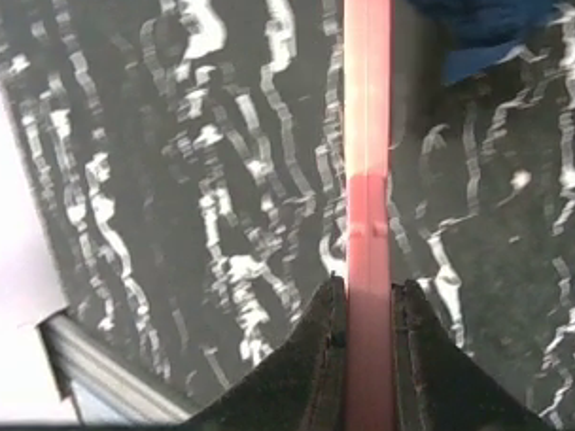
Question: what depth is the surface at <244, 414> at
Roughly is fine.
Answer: Around 0.08 metres

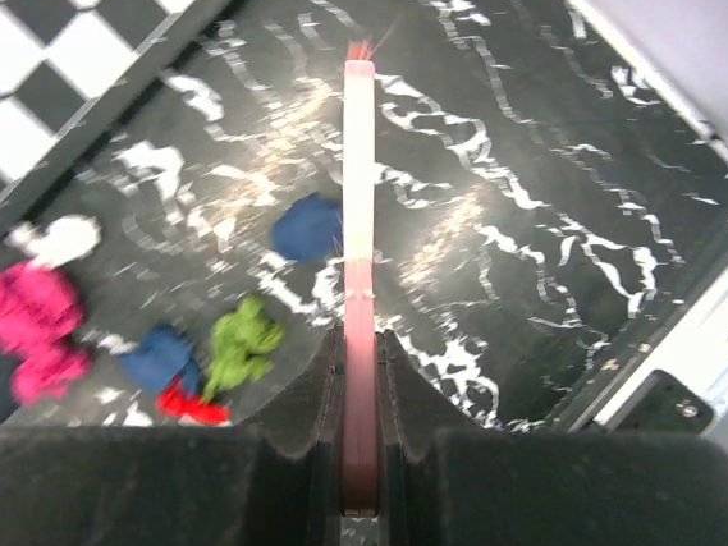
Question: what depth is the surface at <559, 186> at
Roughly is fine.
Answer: Around 0.36 metres

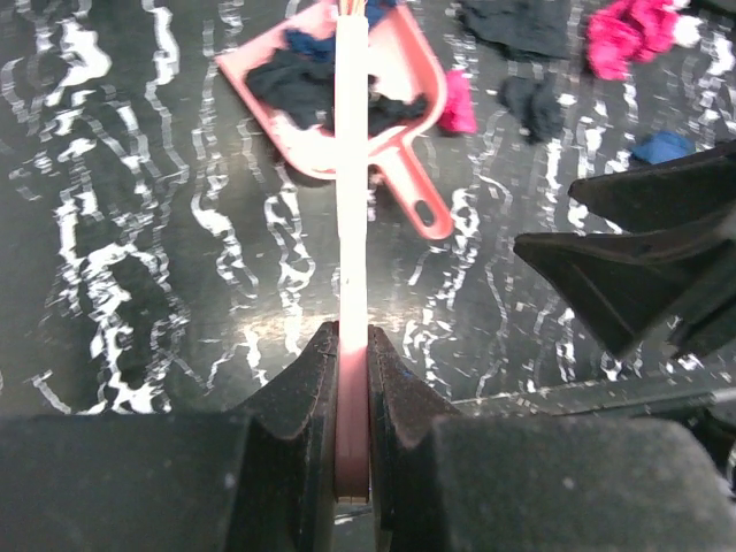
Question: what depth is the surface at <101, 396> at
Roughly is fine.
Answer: Around 0.34 metres

